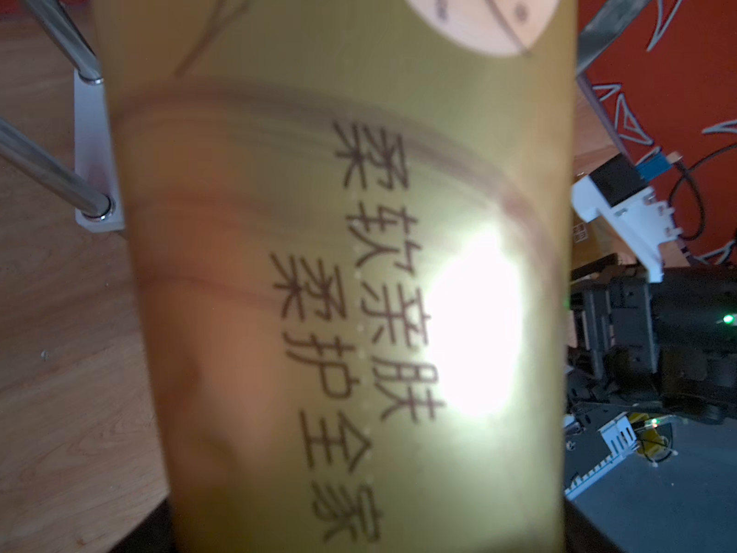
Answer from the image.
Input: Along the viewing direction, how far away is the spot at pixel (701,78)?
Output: Maybe 19.9in.
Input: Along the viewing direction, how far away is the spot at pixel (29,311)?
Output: Maybe 13.2in.
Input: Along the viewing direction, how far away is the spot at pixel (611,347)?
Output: Maybe 8.7in.
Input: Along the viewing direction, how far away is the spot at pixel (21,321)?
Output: Maybe 13.0in.
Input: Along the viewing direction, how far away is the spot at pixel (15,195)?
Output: Maybe 14.0in.
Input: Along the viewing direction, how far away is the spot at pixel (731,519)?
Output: Maybe 17.3in.
